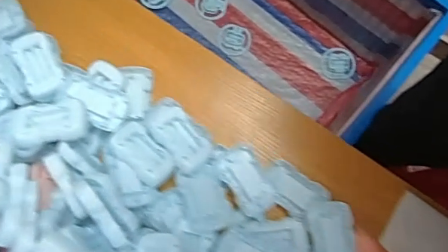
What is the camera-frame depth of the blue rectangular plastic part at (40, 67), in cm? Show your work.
Edges: (25, 34), (53, 96)
True size parallel to the image plane ~ 9.1 cm
Size in pixels = sqrt((53 - 25)**2 + (96 - 34)**2) = 68 px
Focal length ~ 430 px
Distance = focal length * true size / size in pixels = 430 * 9.1 / 68 = 57.5 cm
